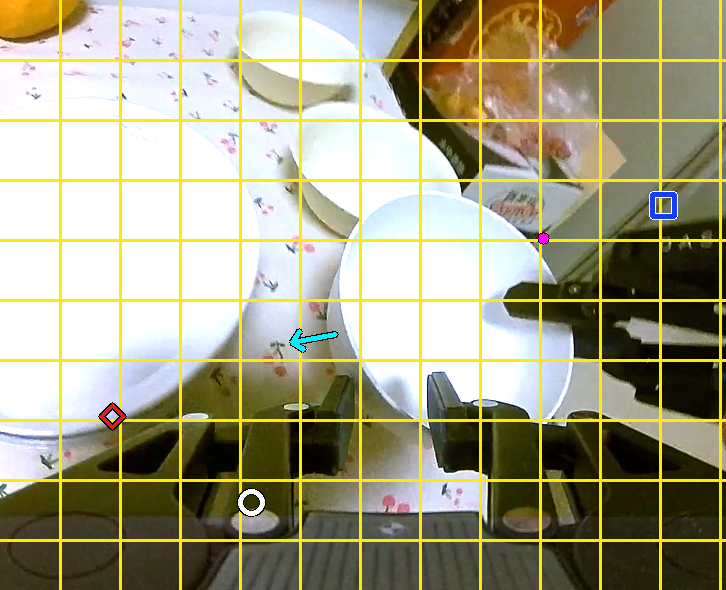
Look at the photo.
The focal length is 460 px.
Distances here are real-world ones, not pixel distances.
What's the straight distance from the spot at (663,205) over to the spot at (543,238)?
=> about 23.7 cm
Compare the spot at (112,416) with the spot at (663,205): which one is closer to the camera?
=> the spot at (112,416)
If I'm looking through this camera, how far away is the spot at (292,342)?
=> about 22.4 cm
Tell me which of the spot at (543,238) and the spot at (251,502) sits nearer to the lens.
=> the spot at (251,502)
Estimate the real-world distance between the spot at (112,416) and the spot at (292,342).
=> about 10.7 cm
